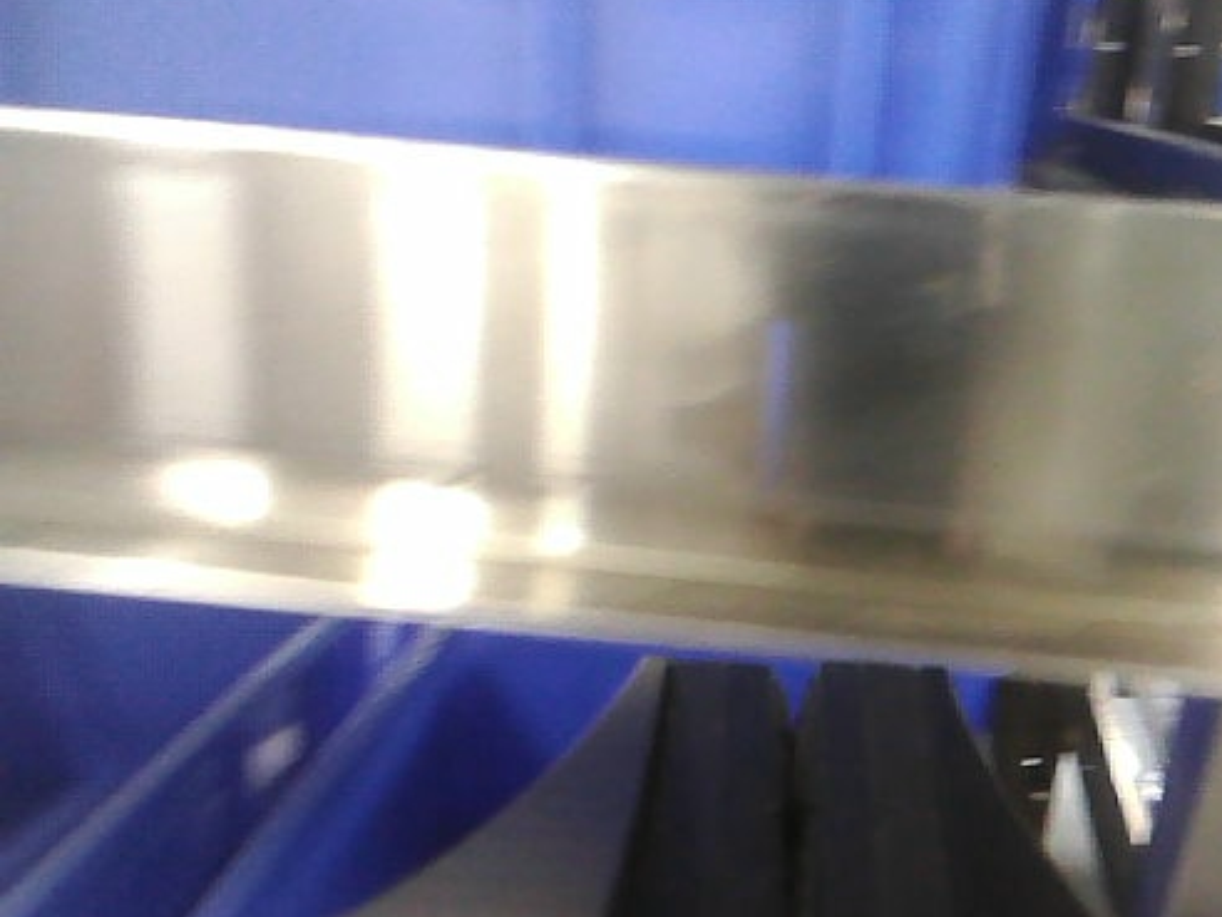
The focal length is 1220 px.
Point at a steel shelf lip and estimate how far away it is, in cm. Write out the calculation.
Pixel: (748, 366)
Opposite edges: (754, 634), (797, 177)
Size in the image = √((797 - 754)² + (634 - 177)²) = 459 px
Physical size ≈ 9.6 cm
Depth = focal length × physical size / size in the image = 1220 × 9.6 / 459 = 25.5 cm
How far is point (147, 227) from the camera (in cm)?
25.2
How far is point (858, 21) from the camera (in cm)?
25.3
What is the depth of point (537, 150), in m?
0.21
